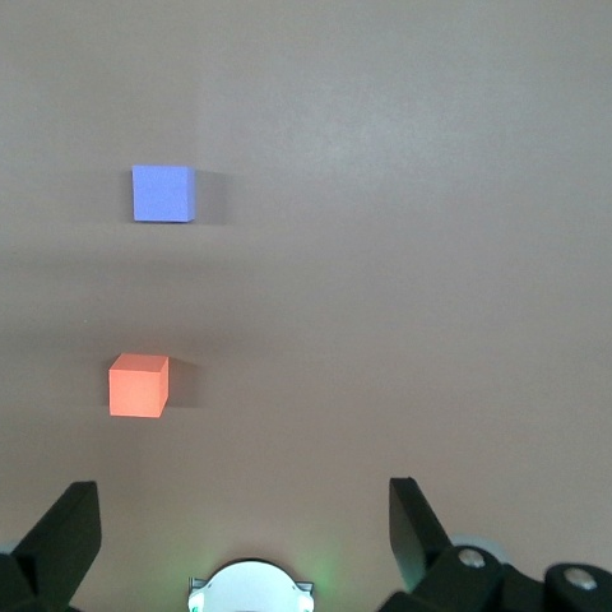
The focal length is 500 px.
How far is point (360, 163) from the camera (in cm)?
60.0
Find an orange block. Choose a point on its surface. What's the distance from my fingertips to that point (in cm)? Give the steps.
Where the fingertips would meet: at (244, 487), depth: about 16.4 cm
Orange block: at (139, 376), depth: about 60.3 cm
Forward = object depth - fingertip depth = 60.3 - 16.4 = 43.9 cm
Right of the fingertips: about -15.8 cm
Down from the fingertips: about 2.4 cm
Total distance = sqrt(forward^2 + right^2 + down^2) = sqrt(43.9^2 + (-15.8)^2 + 2.4^2) = 46.7 cm
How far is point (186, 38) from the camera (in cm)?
56.1
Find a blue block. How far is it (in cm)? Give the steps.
Location: (162, 188)
Edges: (134, 194), (194, 194)
Size in pixels = 194 - 134 = 60 px
True size: about 6.6 cm
Distance = focal length * true size / size in pixels = 500 * 6.6 / 60 = 55.0 cm
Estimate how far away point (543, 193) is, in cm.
61.1
